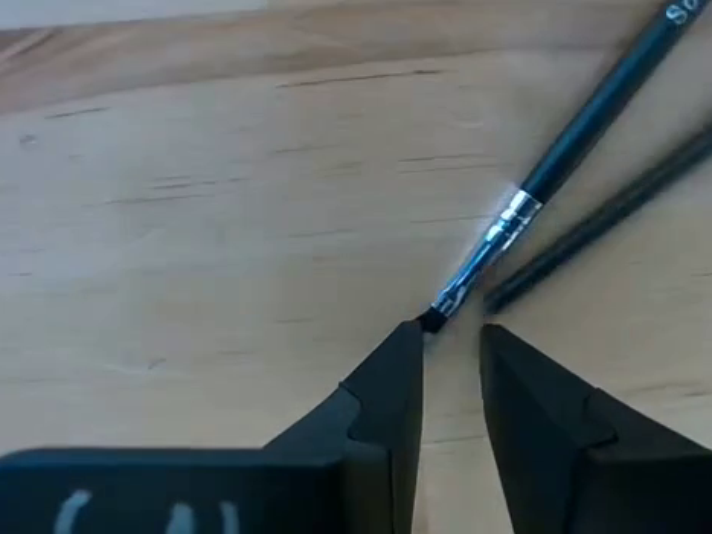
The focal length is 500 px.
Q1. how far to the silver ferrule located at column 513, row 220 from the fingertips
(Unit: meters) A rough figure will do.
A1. approximately 0.03 meters

